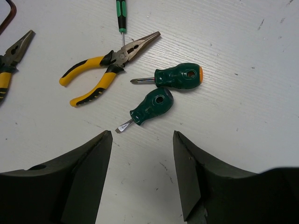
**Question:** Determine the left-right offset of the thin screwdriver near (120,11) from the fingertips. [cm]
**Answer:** left by 3.5 cm

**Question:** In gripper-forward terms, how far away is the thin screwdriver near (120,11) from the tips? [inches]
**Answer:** 7.5 in

